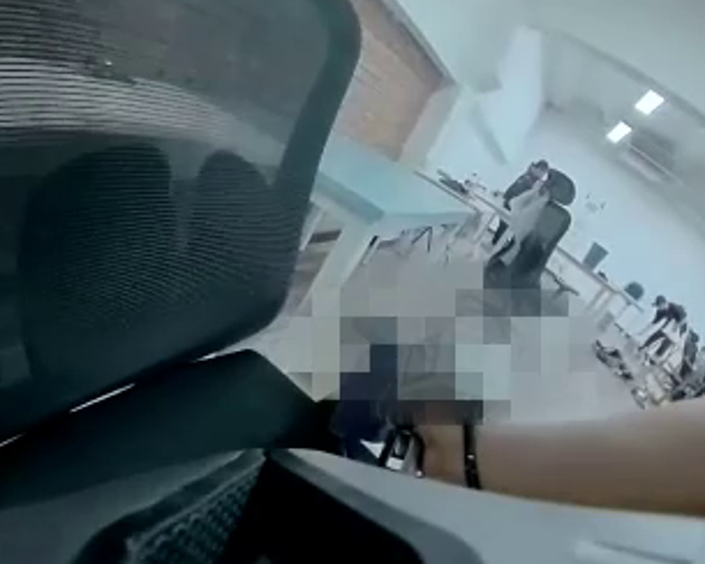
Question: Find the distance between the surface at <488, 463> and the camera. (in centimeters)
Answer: About 27.3 centimeters from the camera.

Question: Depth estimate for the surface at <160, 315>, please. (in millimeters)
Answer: Looks like 327 millimeters.

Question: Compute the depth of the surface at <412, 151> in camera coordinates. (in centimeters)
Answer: Its depth is about 266.7 centimeters.

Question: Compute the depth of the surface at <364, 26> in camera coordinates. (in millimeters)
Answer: Estimated at 1457 millimeters.

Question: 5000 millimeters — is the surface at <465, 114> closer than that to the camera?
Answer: Yes

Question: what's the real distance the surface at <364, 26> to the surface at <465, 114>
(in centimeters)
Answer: My estimate is 153.9 centimeters.

